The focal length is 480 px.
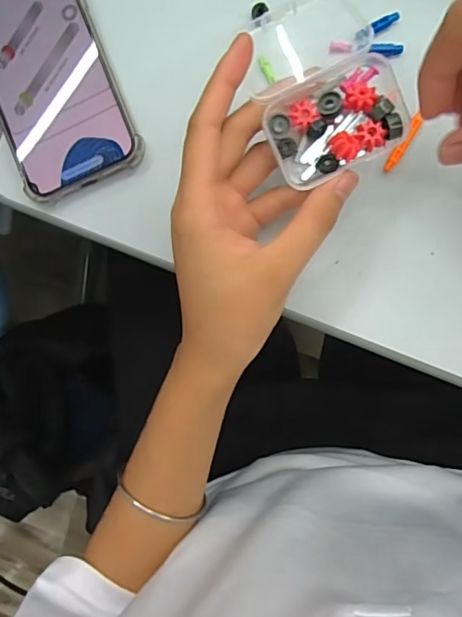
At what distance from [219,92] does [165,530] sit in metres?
0.267

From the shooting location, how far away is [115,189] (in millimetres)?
307

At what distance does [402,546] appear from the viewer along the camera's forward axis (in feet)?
0.959

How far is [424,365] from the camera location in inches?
11.42

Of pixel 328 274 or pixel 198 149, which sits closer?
pixel 198 149

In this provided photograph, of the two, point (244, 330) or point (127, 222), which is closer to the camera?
point (244, 330)

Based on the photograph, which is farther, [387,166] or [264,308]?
[387,166]

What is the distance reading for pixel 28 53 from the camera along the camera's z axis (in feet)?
0.975

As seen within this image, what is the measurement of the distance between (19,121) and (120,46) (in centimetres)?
8.0

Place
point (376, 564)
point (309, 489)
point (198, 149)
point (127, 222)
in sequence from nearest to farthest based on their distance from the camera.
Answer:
point (198, 149)
point (376, 564)
point (127, 222)
point (309, 489)

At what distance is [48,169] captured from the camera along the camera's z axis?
29.9 cm

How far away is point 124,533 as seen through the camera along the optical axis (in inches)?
12.68

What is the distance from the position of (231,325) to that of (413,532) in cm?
18.2

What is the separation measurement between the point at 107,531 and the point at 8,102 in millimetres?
293

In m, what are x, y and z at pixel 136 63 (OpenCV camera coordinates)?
(-0.060, -0.154, 0.299)

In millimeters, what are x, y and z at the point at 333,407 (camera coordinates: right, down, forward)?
(105, 101, 507)

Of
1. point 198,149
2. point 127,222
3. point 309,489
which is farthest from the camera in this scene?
point 309,489

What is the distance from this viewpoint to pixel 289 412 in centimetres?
49.9

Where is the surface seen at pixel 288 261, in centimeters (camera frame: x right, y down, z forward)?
(2.8, -2.3, 23.9)

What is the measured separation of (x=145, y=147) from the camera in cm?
30.1

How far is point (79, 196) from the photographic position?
1.009 ft

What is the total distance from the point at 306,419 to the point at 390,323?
0.232 metres

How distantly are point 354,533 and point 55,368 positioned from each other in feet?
1.522
